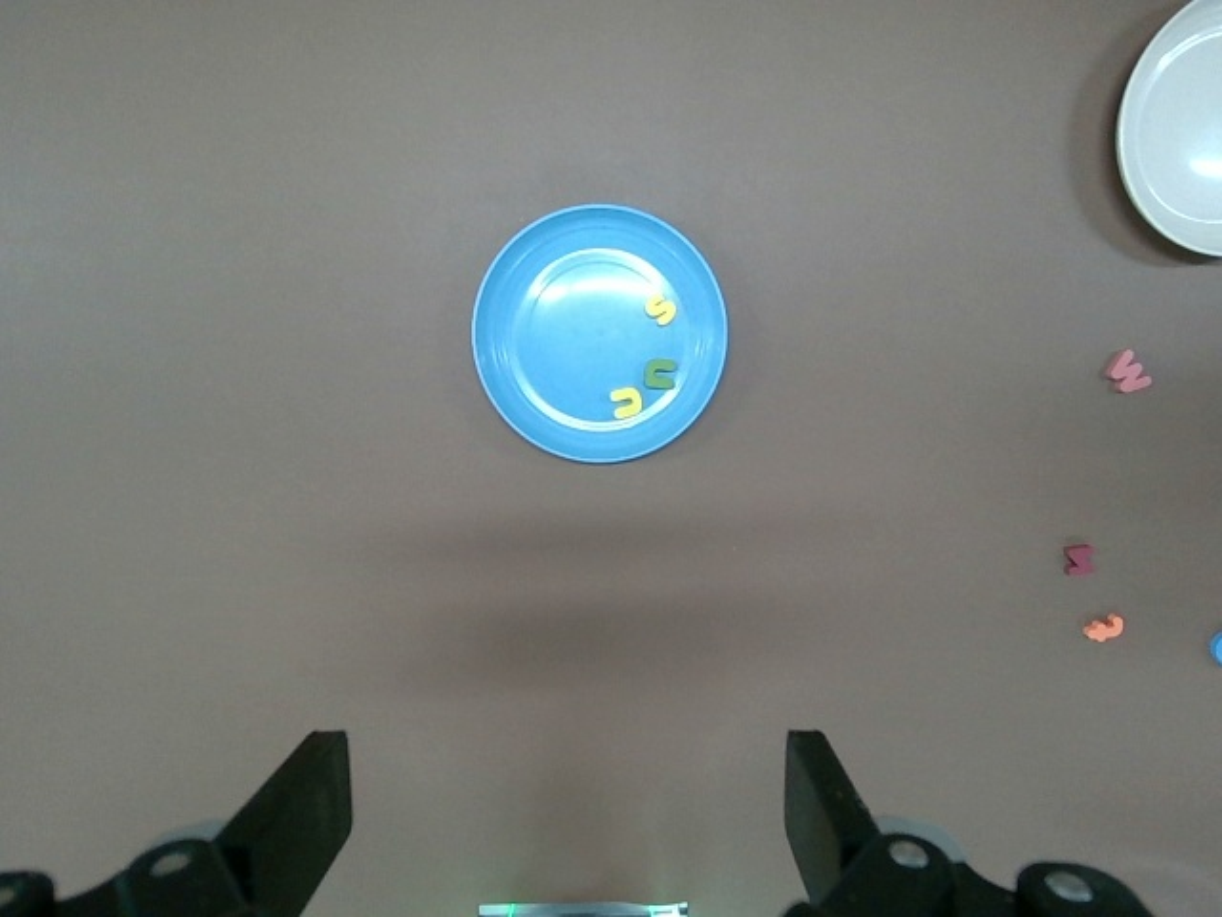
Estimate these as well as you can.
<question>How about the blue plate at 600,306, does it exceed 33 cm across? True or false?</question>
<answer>False.</answer>
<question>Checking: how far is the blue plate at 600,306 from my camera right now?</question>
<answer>58.5 cm.</answer>
